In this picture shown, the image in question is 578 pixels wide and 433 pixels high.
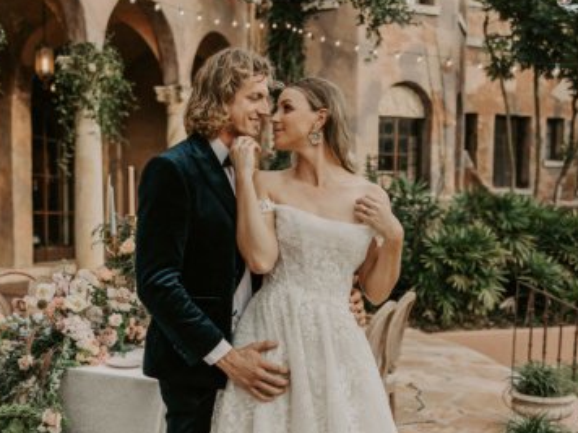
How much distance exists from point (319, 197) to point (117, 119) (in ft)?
21.7

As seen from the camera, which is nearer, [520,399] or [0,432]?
[0,432]

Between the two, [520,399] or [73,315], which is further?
[520,399]

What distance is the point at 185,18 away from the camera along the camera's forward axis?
1081 centimetres

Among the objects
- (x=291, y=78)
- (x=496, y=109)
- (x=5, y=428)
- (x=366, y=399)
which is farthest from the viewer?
(x=496, y=109)

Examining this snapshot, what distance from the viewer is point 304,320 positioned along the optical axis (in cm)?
230

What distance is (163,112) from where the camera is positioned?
14.4m

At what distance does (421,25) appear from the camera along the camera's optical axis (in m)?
14.8

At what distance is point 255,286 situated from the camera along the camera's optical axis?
2467 millimetres

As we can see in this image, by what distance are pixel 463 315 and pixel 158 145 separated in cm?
750

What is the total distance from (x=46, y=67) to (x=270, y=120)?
25.7 feet

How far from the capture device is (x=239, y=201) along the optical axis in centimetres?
215

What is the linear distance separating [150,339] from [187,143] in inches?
25.4

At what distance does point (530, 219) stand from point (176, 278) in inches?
360

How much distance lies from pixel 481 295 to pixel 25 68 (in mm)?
7548

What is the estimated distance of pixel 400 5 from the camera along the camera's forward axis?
42.0 ft

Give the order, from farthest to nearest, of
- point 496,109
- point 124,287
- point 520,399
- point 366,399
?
1. point 496,109
2. point 520,399
3. point 124,287
4. point 366,399

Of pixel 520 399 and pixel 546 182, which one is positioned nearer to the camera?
pixel 520 399

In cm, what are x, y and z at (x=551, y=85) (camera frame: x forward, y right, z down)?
(1818, 630, -316)

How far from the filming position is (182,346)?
2102mm

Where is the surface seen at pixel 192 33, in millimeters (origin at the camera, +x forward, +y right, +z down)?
(11072, -1484, -2800)

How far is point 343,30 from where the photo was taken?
14.2 metres

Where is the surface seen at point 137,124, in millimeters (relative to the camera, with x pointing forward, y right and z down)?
(14427, -3064, -1865)
